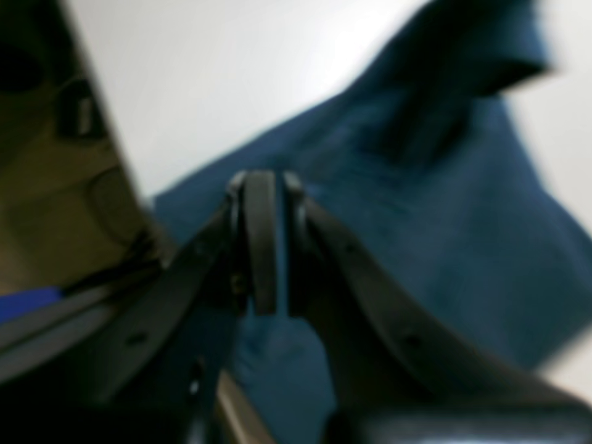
Q1. How far is the point at (174, 57) located from the point at (253, 369)? (Unit: cm) Return JSON.
A1. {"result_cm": 17.5}

Q2. Please tell me the depth of the point at (345, 195) as seen from the camera. (Unit: cm) Return JSON.
A2. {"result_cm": 17.9}

Q3. Find the blue T-shirt and give the pixel. Return JSON.
A3. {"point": [436, 235]}

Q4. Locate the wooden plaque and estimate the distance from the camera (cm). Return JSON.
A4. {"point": null, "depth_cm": null}

